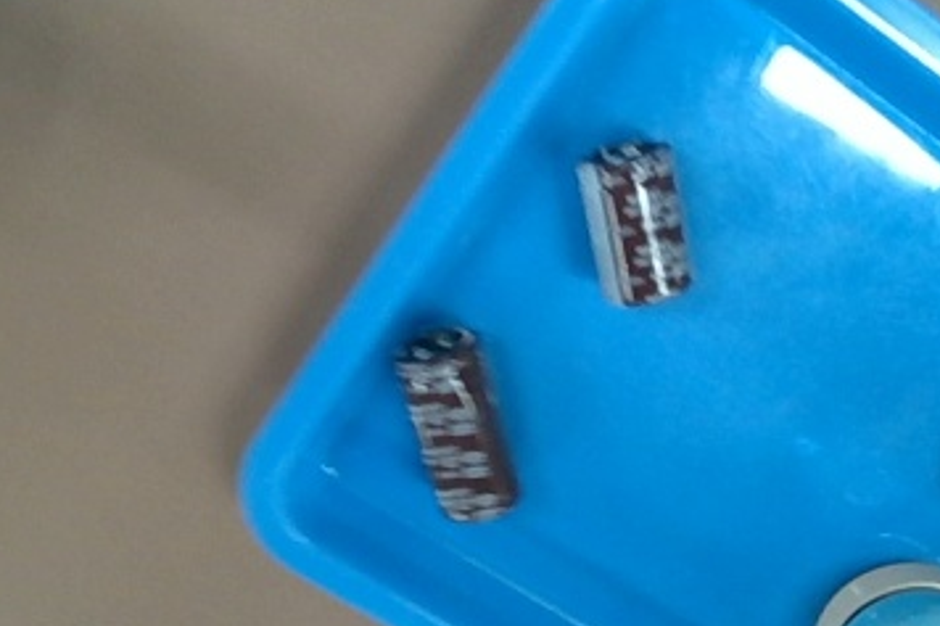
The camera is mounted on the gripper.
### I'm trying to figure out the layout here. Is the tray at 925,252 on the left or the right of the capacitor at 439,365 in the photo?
Right

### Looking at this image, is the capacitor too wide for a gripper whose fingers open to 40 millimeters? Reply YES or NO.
NO

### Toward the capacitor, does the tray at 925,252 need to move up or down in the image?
Down

